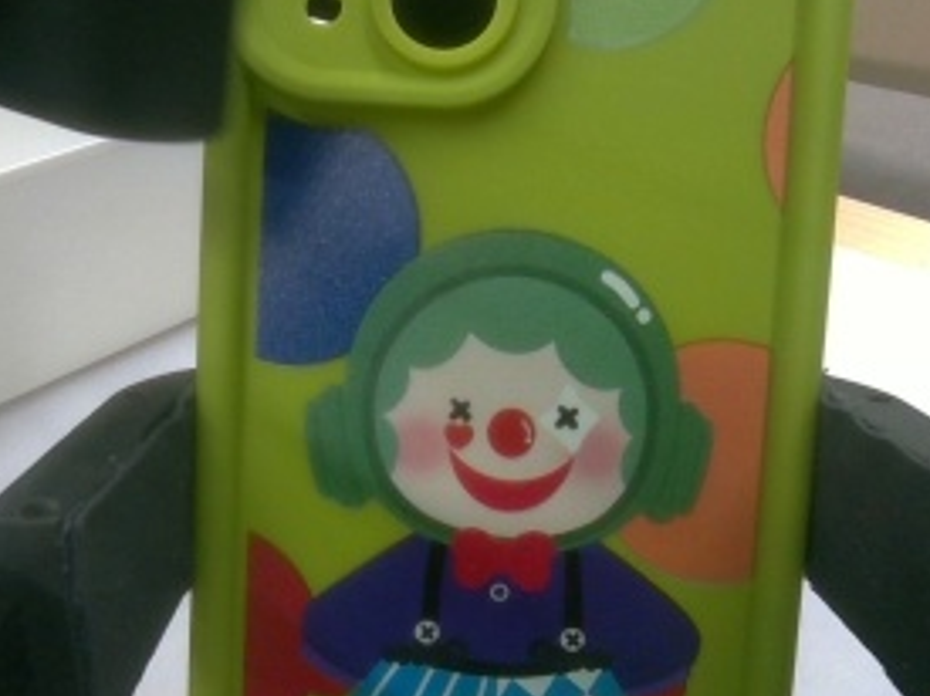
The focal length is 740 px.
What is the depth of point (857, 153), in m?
2.007
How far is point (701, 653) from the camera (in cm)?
8.6
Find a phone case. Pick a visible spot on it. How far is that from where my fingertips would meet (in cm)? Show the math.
Where the fingertips would meet: at (486, 401), depth ≈ 11.2 cm
Phone case: at (522, 163), depth ≈ 7.9 cm
Ahead = object depth - fingertip depth = 7.9 - 11.2 = -3.3 cm
Right of the fingertips ≈ 0.1 cm
Down from the fingertips ≈ -2.7 cm
Straight-line distance = √(ahead² + right² + down²) = √((-3.3)² + 0.1² + (-2.7)²) = 4.3 cm
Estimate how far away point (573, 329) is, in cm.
7.9
